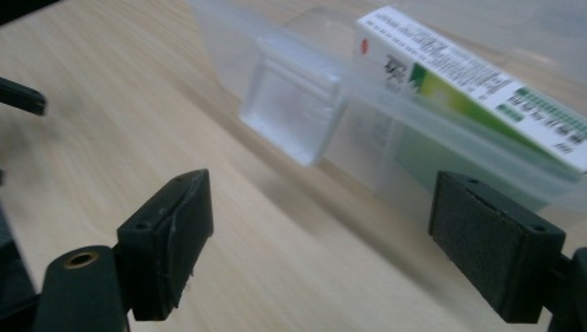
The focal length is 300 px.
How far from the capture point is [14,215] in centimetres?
24.7

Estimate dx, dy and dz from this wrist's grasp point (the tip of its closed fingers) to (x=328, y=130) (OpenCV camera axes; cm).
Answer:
(1.2, -2.7, 6.1)

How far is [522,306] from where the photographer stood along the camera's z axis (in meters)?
0.068

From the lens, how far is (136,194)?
248mm

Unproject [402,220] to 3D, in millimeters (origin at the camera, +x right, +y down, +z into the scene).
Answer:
(78, 40, 216)

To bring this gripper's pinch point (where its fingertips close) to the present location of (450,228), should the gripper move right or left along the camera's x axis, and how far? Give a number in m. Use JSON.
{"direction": "right", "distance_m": 0.038}

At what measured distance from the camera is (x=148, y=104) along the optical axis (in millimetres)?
307

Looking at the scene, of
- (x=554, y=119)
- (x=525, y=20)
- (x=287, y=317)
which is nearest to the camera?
(x=554, y=119)

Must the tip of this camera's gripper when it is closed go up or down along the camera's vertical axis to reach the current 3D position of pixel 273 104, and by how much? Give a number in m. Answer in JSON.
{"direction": "up", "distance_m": 0.046}

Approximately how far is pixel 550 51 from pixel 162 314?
0.392 m

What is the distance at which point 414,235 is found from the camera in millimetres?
209

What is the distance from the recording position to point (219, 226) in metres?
0.226

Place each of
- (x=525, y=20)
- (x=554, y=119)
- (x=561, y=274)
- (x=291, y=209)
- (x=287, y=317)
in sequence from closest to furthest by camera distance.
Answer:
(x=561, y=274) → (x=554, y=119) → (x=287, y=317) → (x=291, y=209) → (x=525, y=20)

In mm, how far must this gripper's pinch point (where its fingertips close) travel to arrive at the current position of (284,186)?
129

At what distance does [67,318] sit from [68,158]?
0.287 meters

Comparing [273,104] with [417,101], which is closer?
[417,101]

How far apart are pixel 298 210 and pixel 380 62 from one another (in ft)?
0.385

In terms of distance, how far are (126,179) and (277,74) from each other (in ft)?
0.549

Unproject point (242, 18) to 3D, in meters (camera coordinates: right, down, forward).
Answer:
(-0.033, -0.098, 0.200)

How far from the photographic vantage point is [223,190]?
24.3cm

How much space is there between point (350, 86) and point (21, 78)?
0.405 metres

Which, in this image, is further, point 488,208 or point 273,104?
point 273,104

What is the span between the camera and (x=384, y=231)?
21.2 centimetres

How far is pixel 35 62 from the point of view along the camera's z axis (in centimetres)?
36.7

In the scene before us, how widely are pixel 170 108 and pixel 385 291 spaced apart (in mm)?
252

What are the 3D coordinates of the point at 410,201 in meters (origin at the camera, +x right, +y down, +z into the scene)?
(0.084, 0.025, 0.215)

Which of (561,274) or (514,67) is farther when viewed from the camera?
(514,67)
